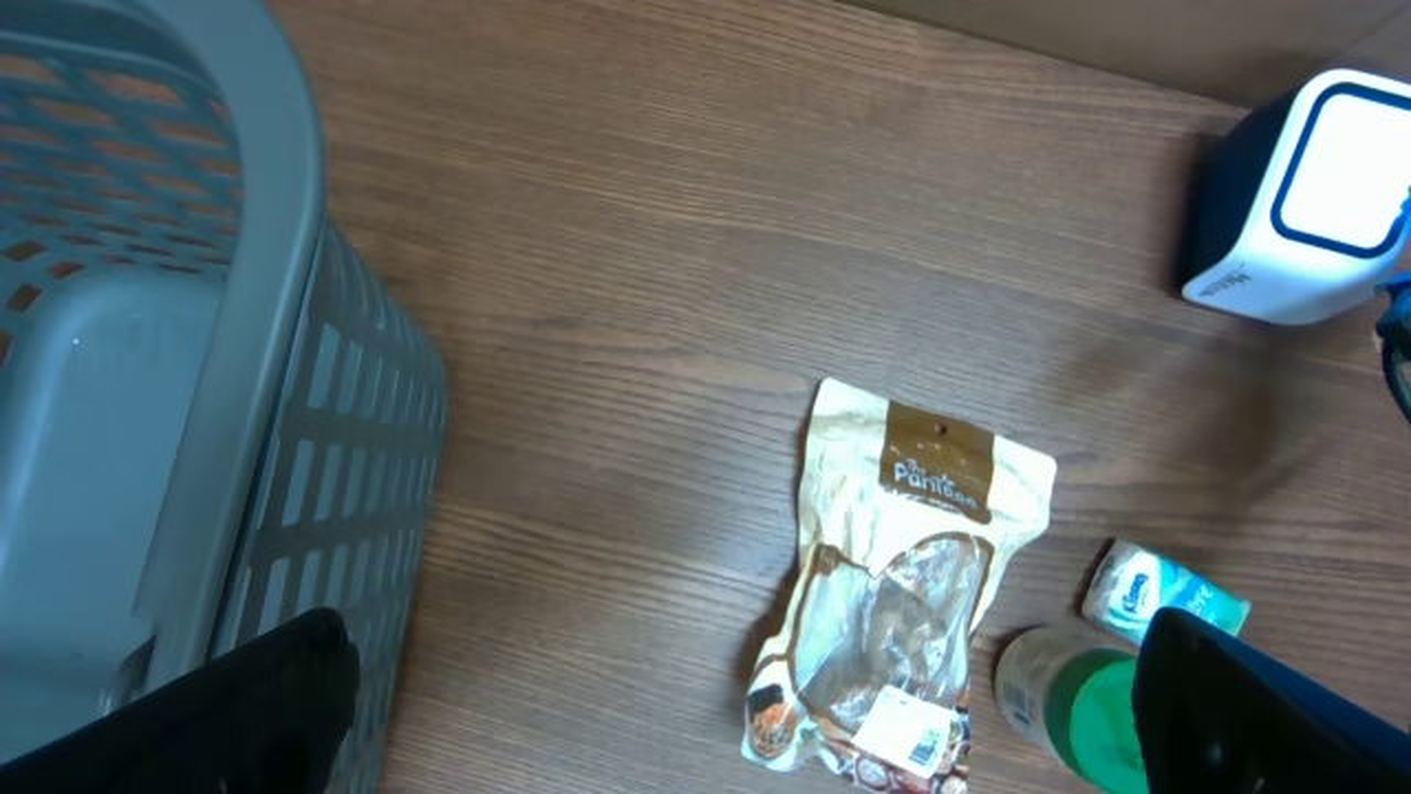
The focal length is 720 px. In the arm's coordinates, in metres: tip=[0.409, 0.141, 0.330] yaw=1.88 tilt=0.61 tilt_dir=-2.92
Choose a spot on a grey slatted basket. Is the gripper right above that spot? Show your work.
Grey slatted basket: at (223, 373)
Spot straight below the gripper: (671, 538)
Offset right in the image ≈ -0.102 m
Offset up in the image ≈ 0.046 m
Image right, in the arm's axes = (cos(yaw), sin(yaw)) = (cos(1.88), sin(1.88)) = (-0.304, 0.953)
Image up, in the arm's axes = (-sin(yaw), cos(yaw)) = (-0.953, -0.304)
Move = offset right × image right + offset up × image up = -0.102 × (-0.304, 0.953) + 0.046 × (-0.953, -0.304) = (-0.013, -0.111) m
Goal = tip + move = (0.409, 0.141) + (-0.013, -0.111) = (0.396, 0.030) m
Length of the move = √((-0.013)² + (-0.111)²) = 0.112 m
Lined up (within 0.02 m)? 0.112 ≥ 0.02, so no
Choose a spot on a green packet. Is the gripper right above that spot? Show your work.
Green packet: at (1143, 583)
Spot straight below the gripper: (671, 538)
Offset right in the image ≈ 0.272 m
Offset up in the image ≈ -0.024 m
Image right, in the arm's axes = (cos(yaw), sin(yaw)) = (cos(1.88), sin(1.88)) = (-0.304, 0.953)
Image up, in the arm's axes = (-sin(yaw), cos(yaw)) = (-0.953, -0.304)
Move = offset right × image right + offset up × image up = 0.272 × (-0.304, 0.953) + (-0.024) × (-0.953, -0.304) = (-0.060, 0.267) m
Goal = tip + move = (0.409, 0.141) + (-0.060, 0.267) = (0.349, 0.408) m
Length of the move = √((-0.060)² + 0.267²) = 0.274 m
Lined up (within 0.02 m)? 0.274 ≥ 0.02, so no
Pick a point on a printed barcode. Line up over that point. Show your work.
Printed barcode: at (922, 750)
Spot straight below the gripper: (671, 538)
Offset right in the image ≈ 0.137 m
Offset up in the image ≈ -0.112 m
Image right, in the arm's axes = (cos(yaw), sin(yaw)) = (cos(1.88), sin(1.88)) = (-0.304, 0.953)
Image up, in the arm's axes = (-sin(yaw), cos(yaw)) = (-0.953, -0.304)
Move = offset right × image right + offset up × image up = 0.137 × (-0.304, 0.953) + (-0.112) × (-0.953, -0.304) = (0.065, 0.165) m
Goal = tip + move = (0.409, 0.141) + (0.065, 0.165) = (0.474, 0.306) m
Length of the move = √(0.065² + 0.165²) = 0.177 m
Lined up before the move (within 0.02 m)? 0.177 ≥ 0.02, so no
